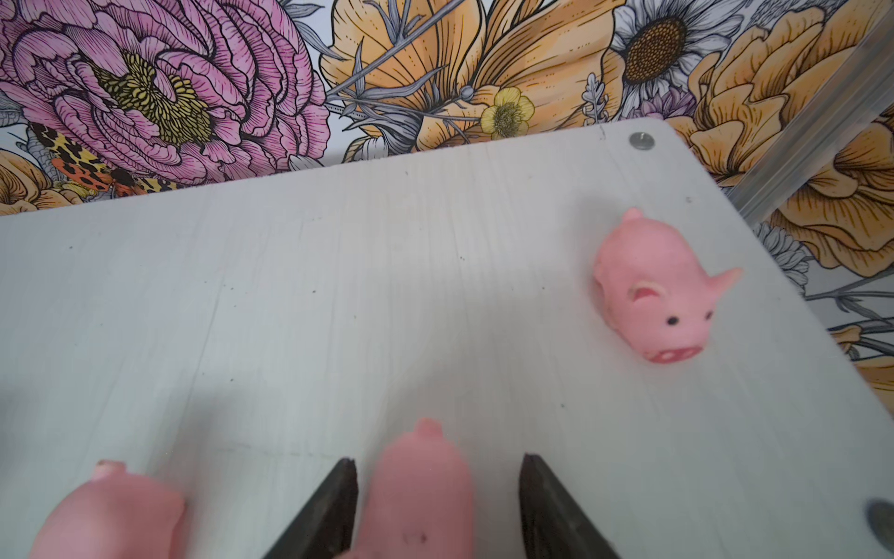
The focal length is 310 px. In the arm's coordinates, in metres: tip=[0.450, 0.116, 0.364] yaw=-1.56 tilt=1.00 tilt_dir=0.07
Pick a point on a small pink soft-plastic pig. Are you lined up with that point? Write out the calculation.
Small pink soft-plastic pig: at (659, 294)
Where the gripper would land, going straight down: (435, 474)
Error right in the picture: about 0.071 m
Error up in the picture: about 0.043 m
Picture right, in the arm's axes = (cos(yaw), sin(yaw)) = (cos(-1.56), sin(-1.56)) = (0.011, -1.000)
Picture up, in the arm's axes = (-sin(yaw), cos(yaw)) = (1.000, 0.011)
Move = error right * picture right + error up * picture up = 0.071 * (0.011, -1.000) + 0.043 * (1.000, 0.011) = (0.044, -0.071) m
New position = tip + move = (0.450, 0.116) + (0.044, -0.071) = (0.494, 0.045) m
Length of the move = sqrt(0.044^2 + (-0.071)^2) = 0.084 m
Lined up (within 0.02 m)? 0.084 >= 0.02, so no
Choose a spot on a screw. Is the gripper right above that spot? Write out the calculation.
Screw: at (640, 140)
Where the gripper would land, going straight down: (435, 474)
Error right in the picture: about 0.112 m
Error up in the picture: about 0.147 m
Picture right, in the arm's axes = (cos(yaw), sin(yaw)) = (cos(-1.56), sin(-1.56)) = (0.011, -1.000)
Picture up, in the arm's axes = (-sin(yaw), cos(yaw)) = (1.000, 0.011)
Move = error right * picture right + error up * picture up = 0.112 * (0.011, -1.000) + 0.147 * (1.000, 0.011) = (0.148, -0.110) m
New position = tip + move = (0.450, 0.116) + (0.148, -0.110) = (0.598, 0.006) m
Length of the move = sqrt(0.148^2 + (-0.110)^2) = 0.184 m
Lined up (within 0.02 m)? 0.184 >= 0.02, so no
